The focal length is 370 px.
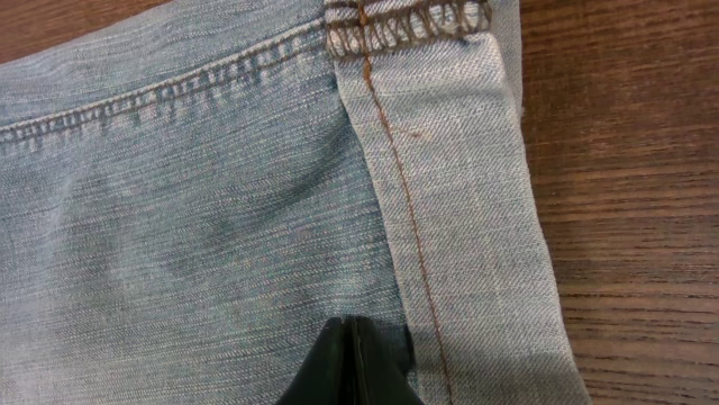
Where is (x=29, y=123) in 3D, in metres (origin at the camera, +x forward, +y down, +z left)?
(0.141, -0.030, 0.127)

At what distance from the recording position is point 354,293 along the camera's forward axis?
0.10 metres

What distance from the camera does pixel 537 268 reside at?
0.08 meters

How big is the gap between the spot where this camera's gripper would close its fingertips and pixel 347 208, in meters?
0.03

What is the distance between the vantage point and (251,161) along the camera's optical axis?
0.11m

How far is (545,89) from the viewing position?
9.6cm

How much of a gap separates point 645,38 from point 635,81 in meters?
0.01

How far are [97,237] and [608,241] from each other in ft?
0.52

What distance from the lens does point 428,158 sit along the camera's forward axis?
0.298 feet

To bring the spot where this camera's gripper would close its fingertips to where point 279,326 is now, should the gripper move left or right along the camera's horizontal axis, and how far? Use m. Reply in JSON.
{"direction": "left", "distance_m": 0.023}

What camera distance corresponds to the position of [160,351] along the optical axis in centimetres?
11.9

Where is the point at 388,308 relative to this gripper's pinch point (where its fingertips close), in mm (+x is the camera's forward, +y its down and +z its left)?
(1, -7, -9)

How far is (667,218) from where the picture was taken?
8.6 centimetres

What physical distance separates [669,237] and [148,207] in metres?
0.15

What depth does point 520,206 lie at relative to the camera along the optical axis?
8.5 cm

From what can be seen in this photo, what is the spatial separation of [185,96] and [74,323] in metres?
0.09

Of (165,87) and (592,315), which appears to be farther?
(165,87)

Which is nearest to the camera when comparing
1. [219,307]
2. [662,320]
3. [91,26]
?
[662,320]

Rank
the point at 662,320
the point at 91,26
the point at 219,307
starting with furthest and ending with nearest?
the point at 91,26 > the point at 219,307 > the point at 662,320

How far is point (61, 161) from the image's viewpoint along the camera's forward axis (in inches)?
5.32

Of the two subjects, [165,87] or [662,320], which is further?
[165,87]

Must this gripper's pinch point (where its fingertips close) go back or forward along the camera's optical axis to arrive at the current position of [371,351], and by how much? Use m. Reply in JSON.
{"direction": "back", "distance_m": 0.023}

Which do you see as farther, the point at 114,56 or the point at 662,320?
the point at 114,56

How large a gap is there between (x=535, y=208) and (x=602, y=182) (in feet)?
0.07

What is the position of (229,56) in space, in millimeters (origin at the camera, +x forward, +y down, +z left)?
(116, -46, 40)

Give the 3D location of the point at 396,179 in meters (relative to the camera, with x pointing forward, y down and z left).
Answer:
(0.095, -0.006, -0.010)

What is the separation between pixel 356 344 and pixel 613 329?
6.3cm
